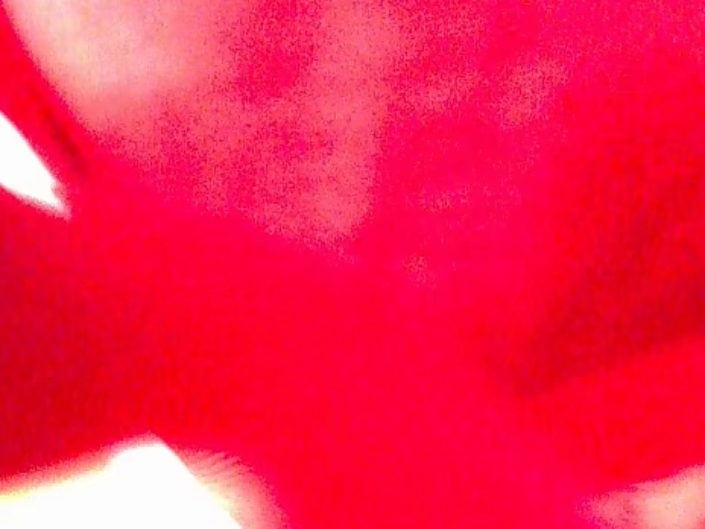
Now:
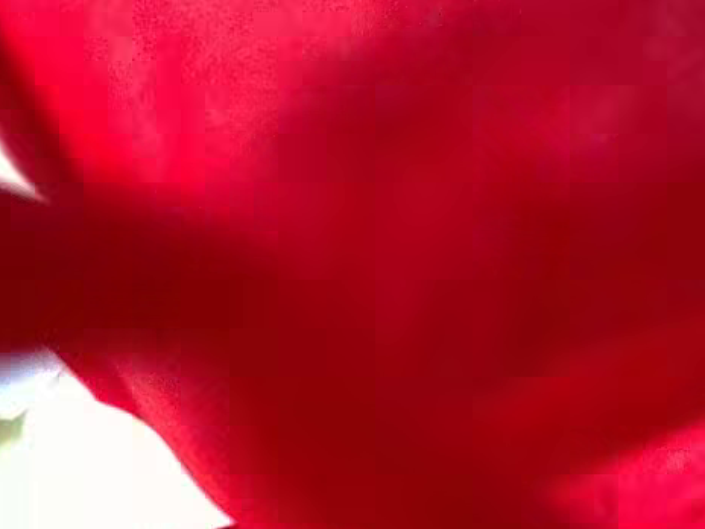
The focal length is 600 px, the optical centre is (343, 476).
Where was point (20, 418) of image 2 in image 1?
out of view
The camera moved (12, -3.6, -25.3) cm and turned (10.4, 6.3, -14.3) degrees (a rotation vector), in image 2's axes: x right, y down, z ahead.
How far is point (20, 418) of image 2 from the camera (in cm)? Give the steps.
In image 1: out of view, so can't triangulate
Depth ≈ 34.4 cm
